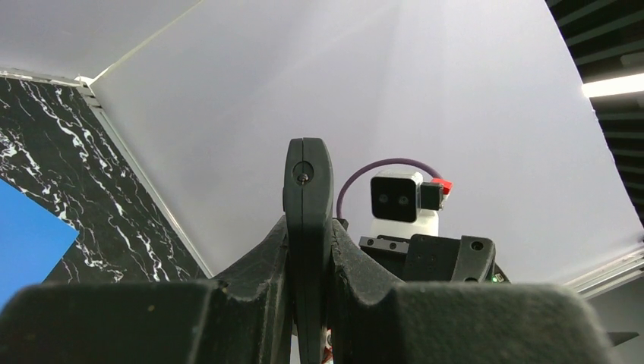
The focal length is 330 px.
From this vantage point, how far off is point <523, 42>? Approx. 26.9 in
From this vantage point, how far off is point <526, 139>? Approx. 28.3 in
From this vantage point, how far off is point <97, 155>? Approx. 27.1 in
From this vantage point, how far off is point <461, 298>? Approx. 1.3 in
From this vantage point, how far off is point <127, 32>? Approx. 28.6 in
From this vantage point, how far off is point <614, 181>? Approx. 28.1 in
